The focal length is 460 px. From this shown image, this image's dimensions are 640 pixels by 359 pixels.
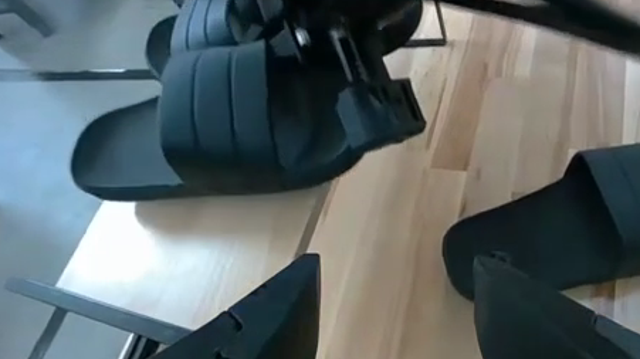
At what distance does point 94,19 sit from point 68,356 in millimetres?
2216

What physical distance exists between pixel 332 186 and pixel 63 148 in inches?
91.85

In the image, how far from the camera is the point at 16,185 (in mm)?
2431

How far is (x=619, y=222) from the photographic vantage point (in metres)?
0.31

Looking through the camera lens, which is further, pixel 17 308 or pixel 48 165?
pixel 48 165

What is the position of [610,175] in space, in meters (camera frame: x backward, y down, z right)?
(-0.326, -0.003, 0.219)

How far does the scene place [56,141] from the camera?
251.1 cm

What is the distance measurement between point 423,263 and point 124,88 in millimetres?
2448

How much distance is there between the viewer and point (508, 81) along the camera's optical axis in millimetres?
491

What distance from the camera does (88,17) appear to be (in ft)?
10.27

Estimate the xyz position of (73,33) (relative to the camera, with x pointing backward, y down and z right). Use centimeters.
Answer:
(-310.7, -92.9, -156.4)

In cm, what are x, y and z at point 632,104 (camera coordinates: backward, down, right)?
(-41.7, -7.3, 30.1)

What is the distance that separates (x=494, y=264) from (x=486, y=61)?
0.48 m

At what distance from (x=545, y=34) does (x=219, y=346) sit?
548 millimetres

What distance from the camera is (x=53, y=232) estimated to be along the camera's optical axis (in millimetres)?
2123

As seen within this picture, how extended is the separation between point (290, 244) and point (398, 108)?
0.28 metres

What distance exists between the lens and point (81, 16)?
3.18 meters

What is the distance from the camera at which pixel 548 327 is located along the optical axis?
0.07 meters

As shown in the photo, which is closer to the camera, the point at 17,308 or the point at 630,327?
the point at 630,327

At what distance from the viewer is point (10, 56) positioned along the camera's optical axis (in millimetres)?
3270

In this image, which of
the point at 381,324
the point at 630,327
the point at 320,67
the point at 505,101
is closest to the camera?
the point at 320,67

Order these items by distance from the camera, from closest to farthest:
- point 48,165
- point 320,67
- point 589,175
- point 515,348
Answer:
point 515,348 → point 320,67 → point 589,175 → point 48,165

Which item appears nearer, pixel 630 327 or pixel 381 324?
pixel 630 327
